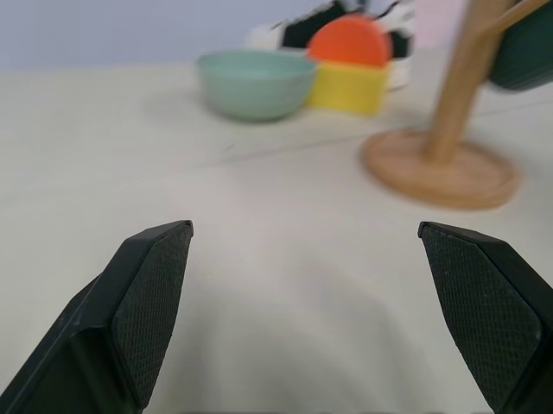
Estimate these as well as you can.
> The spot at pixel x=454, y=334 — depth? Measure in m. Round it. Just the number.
0.08
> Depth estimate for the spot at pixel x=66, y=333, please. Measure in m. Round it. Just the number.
0.06
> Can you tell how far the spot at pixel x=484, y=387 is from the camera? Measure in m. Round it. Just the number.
0.07
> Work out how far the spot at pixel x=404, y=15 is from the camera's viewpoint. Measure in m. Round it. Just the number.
0.48
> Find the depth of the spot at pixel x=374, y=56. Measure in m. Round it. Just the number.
0.41
